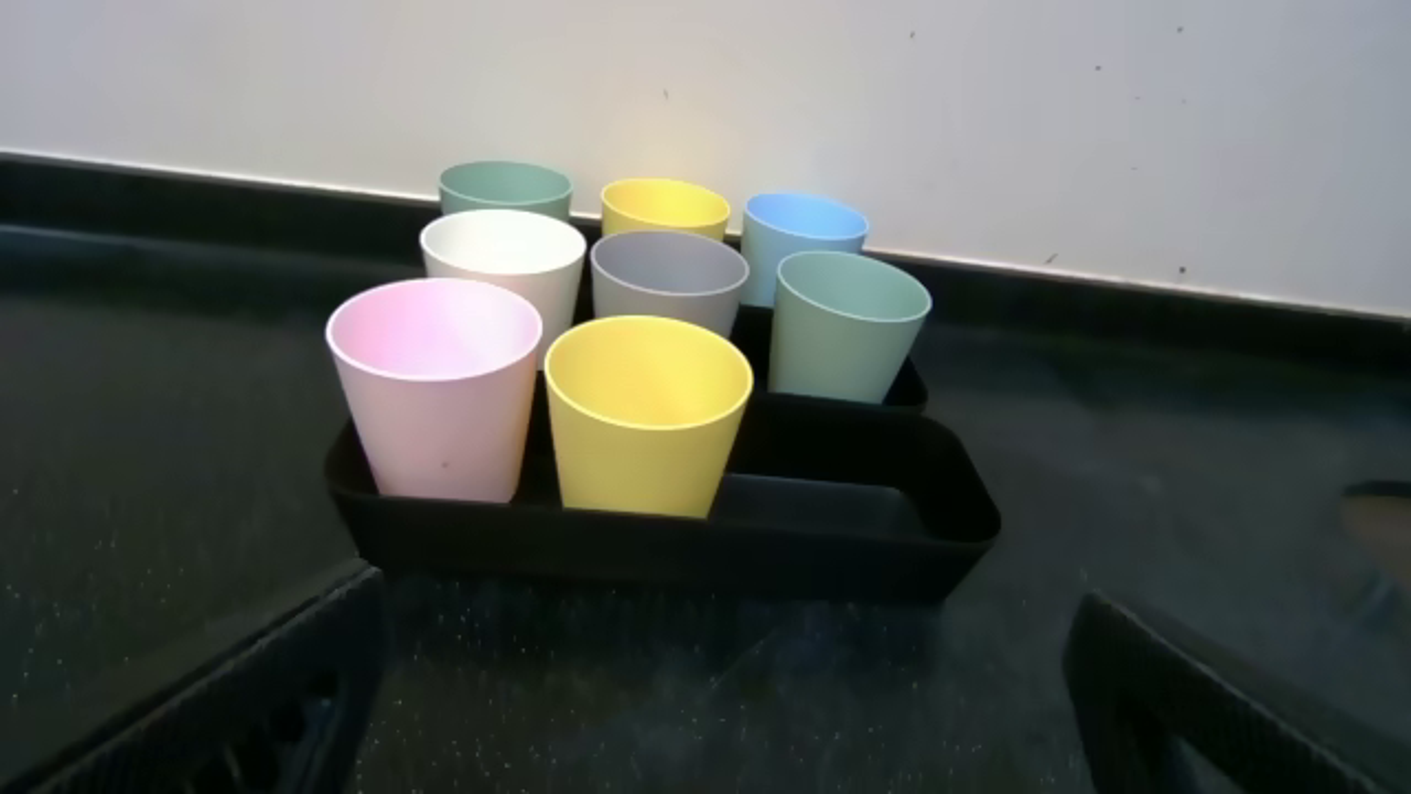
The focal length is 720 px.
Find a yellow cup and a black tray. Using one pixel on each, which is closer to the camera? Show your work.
Yellow cup: at (649, 376), depth ≈ 31.9 cm
Black tray: at (878, 484), depth ≈ 36.4 cm
Depths: 31.9 < 36.4
Closer to the camera: yellow cup
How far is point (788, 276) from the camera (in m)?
0.403
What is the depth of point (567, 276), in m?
0.352
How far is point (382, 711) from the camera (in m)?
0.234
